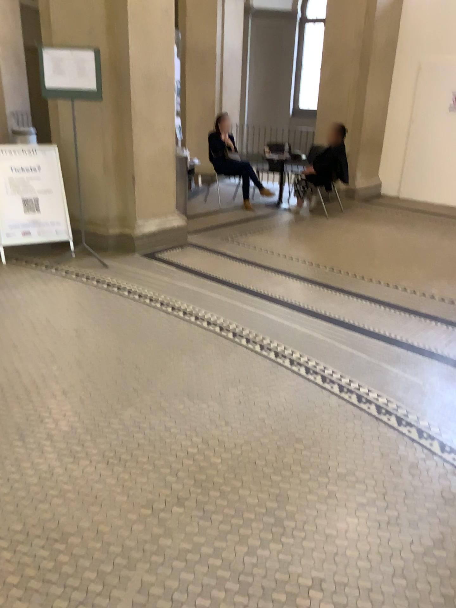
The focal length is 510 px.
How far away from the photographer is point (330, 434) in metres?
2.47

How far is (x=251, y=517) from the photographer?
6.45 feet

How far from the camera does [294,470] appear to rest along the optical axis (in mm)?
2227

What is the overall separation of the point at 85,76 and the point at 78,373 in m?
2.61

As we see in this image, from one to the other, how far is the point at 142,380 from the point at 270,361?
79cm

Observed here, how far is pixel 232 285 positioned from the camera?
432cm

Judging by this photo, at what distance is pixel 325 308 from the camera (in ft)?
12.8

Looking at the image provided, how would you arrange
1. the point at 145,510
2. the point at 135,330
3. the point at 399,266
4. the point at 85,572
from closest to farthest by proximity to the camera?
1. the point at 85,572
2. the point at 145,510
3. the point at 135,330
4. the point at 399,266

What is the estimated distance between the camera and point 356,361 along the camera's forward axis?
3.14 m

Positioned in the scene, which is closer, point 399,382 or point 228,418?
point 228,418

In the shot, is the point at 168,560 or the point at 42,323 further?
the point at 42,323

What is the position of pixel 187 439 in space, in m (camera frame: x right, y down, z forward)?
(-0.20, 0.65, 2.39)

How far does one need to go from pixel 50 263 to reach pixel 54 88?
1.51m

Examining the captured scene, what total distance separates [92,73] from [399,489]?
151 inches

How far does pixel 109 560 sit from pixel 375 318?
2630 mm

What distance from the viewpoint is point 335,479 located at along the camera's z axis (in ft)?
7.14

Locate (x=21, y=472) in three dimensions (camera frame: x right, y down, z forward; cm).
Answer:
(-89, 73, 216)

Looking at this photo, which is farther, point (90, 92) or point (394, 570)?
point (90, 92)

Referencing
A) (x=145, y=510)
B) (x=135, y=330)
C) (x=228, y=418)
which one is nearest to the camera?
(x=145, y=510)

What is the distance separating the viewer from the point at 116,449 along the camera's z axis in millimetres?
2309

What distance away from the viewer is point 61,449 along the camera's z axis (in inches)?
90.5

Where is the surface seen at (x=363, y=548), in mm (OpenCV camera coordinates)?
(491, 901, 1850)

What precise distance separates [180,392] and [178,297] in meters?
1.36
